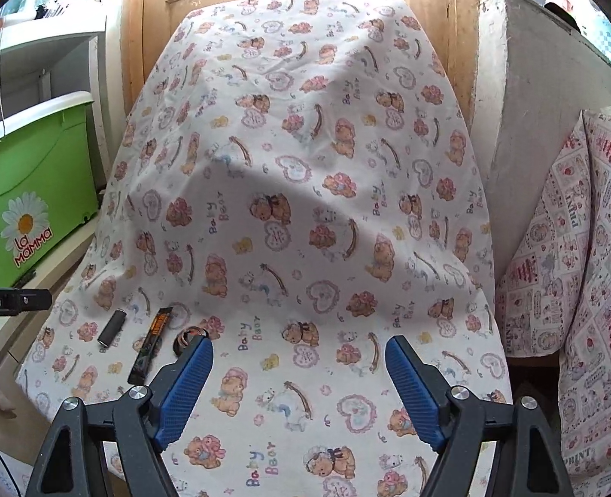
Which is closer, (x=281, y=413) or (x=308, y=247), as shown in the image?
(x=281, y=413)

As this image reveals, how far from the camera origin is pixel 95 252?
0.32 meters

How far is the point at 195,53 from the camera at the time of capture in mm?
265

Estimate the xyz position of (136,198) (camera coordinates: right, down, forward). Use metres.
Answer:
(-0.196, -0.062, 0.260)

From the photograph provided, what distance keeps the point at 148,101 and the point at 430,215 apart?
44.5 cm

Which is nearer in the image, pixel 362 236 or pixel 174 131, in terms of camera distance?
pixel 362 236

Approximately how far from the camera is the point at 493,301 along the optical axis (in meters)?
0.30

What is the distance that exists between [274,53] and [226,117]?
0.14 meters

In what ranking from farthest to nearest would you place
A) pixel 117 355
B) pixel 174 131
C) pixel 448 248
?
pixel 448 248 > pixel 174 131 > pixel 117 355

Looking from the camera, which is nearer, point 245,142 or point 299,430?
point 299,430

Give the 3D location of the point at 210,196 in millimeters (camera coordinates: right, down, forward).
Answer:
(-89, -50, 233)

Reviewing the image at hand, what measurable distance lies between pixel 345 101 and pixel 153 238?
0.860ft

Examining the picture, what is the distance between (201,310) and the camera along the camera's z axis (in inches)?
10.48

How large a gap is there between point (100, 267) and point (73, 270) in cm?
14.1

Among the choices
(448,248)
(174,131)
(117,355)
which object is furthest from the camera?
(448,248)

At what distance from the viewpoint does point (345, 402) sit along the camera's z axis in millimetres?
193

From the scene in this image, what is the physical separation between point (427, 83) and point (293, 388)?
391 millimetres

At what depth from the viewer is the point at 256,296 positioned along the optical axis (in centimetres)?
26.4

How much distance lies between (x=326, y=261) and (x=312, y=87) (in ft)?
0.63

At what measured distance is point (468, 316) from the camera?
0.27 m

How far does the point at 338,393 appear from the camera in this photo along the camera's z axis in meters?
0.20

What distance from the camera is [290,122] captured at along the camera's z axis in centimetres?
25.1

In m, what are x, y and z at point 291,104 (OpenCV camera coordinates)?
(-0.014, -0.157, 0.256)
